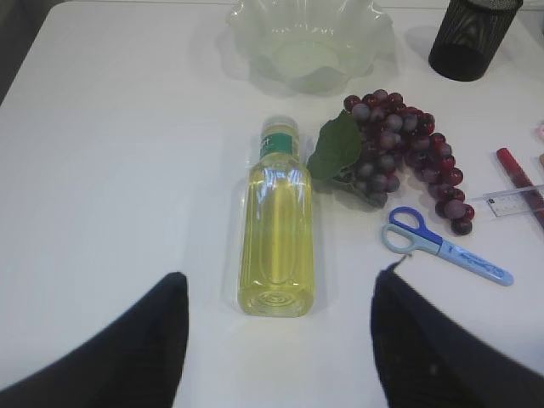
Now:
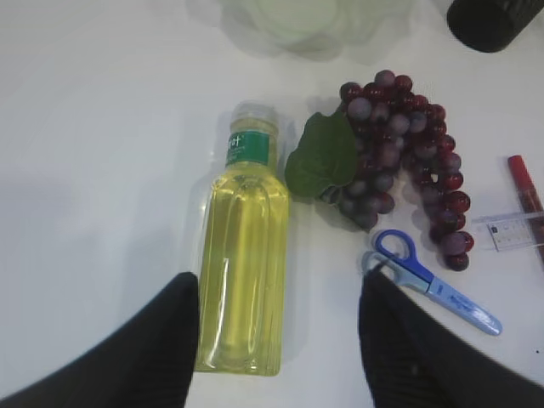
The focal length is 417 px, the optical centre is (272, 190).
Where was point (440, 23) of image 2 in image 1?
[423, 64]
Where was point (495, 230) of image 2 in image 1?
[492, 201]
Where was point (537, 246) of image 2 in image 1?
[532, 211]
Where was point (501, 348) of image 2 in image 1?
[515, 296]
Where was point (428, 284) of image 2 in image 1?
[439, 245]
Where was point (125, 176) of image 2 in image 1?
[182, 181]
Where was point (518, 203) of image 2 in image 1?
[510, 183]
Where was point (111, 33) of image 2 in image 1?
[168, 90]
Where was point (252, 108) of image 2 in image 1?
[277, 120]
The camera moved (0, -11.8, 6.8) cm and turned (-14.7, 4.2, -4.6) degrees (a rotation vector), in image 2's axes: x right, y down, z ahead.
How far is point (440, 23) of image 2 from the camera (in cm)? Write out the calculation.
Same point in image 1: (423, 64)
Lens distortion: small
Without the rotation = (423, 64) rotated by (14.7, -4.2, 4.6) degrees = (419, -47)
Shift in y = -47 - 23 = -70 px
Pixels from centre = -47 - 190 = -237 px
Depth = (focal length * move down - pixels from centre * move ahead) / shift = (417 * (-11.8) - (-237) * 6.8) / (-70) = (-4920.6 - (-1611.6)) / (-70) = -3309 / (-70) = 47.3 cm
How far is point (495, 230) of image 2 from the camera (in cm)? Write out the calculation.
Same point in image 1: (492, 201)
Lens distortion: small
Without the rotation = (492, 201) rotated by (14.7, -4.2, 4.6) degrees = (461, 110)
Shift in y = 110 - 230 = -120 px
Pixels from centre = 110 - 190 = -80 px
Depth = (focal length * move down - pixels from centre * move ahead) / shift = (417 * (-11.8) - (-80) * 6.8) / (-120) = (-4920.6 - (-544)) / (-120) = -4376.6 / (-120) = 36.5 cm
